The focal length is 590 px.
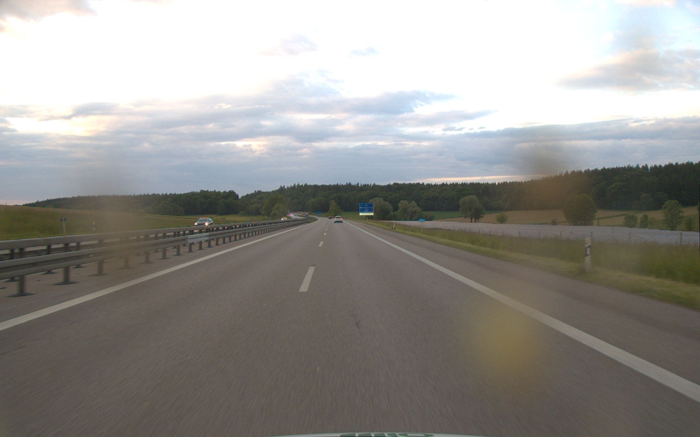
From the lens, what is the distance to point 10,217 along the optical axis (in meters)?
55.5

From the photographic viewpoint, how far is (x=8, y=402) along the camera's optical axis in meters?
4.89

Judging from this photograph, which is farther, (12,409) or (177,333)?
(177,333)

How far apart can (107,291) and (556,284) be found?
1009 cm

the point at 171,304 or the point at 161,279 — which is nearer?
the point at 171,304

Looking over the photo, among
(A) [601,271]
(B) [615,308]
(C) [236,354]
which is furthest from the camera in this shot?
(A) [601,271]

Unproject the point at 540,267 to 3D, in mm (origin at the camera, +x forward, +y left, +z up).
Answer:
(18230, -5705, -1559)

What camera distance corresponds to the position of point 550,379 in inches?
225

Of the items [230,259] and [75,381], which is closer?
[75,381]

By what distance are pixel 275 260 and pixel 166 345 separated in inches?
540

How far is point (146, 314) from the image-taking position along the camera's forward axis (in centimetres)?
939

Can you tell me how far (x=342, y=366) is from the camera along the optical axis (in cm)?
621

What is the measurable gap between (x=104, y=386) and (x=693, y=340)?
23.0ft

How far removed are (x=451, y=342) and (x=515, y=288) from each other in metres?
6.14

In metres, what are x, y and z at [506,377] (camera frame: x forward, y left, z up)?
(5.76, -1.47, -1.52)

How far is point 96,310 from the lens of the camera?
9797 millimetres

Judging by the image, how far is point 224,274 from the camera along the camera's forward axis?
15959 millimetres

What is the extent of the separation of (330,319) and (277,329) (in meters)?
1.06

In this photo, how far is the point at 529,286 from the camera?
530 inches

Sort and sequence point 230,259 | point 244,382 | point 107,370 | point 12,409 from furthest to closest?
point 230,259, point 107,370, point 244,382, point 12,409

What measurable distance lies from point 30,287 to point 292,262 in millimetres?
8157

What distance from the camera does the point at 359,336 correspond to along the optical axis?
7.75 meters

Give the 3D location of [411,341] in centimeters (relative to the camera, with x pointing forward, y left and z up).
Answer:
(753, -71, -154)
